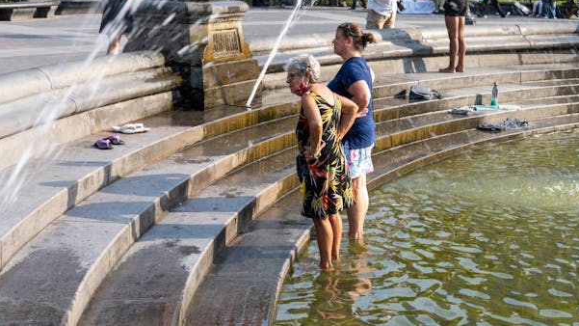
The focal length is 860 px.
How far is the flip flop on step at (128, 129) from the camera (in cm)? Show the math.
Edges: (110, 129), (150, 127)
Actual span ~ 36.7 cm
Span in the image = sqrt((150 - 110)**2 + (129 - 127)**2) = 40 px
Depth = focal length * actual span / span in the image = 860 * 36.7 / 40 = 789.1 cm
